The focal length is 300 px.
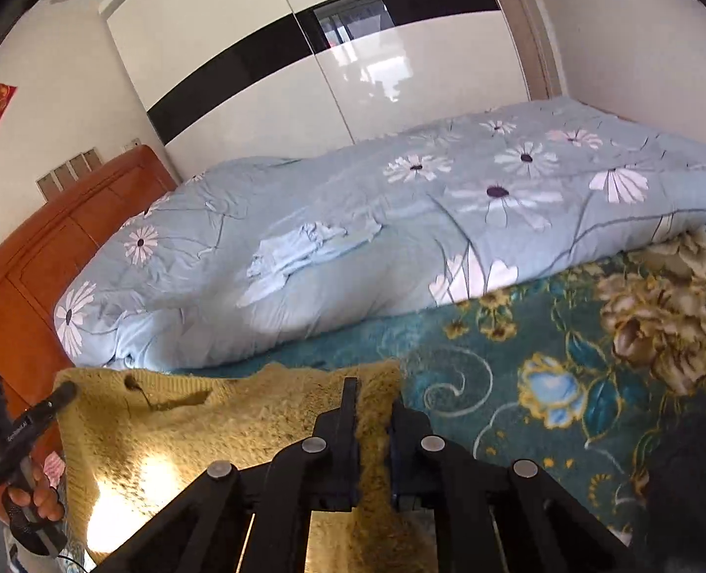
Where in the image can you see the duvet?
(418, 226)

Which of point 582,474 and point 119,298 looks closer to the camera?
point 582,474

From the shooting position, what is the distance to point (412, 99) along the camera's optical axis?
1330 mm

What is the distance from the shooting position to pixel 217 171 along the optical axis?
4.042 ft

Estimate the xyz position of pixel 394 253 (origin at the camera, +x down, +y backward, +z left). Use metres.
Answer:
(-0.050, -0.446, -0.062)

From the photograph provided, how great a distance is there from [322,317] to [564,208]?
0.386 metres

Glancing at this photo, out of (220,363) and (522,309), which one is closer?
(522,309)

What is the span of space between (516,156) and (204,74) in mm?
1636

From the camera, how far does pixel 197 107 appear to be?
4.458 ft

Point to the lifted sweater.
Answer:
(210, 443)

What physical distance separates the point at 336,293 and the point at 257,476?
0.373m

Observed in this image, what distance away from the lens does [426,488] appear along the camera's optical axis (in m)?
0.061

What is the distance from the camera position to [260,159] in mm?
1364

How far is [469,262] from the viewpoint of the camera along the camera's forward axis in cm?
37.6

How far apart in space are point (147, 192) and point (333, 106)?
3.371 ft

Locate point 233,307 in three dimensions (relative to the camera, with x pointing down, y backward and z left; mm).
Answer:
(36, -519, 218)

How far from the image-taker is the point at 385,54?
1191 mm

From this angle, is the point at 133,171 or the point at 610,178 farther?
the point at 133,171

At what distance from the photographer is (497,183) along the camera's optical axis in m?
0.480
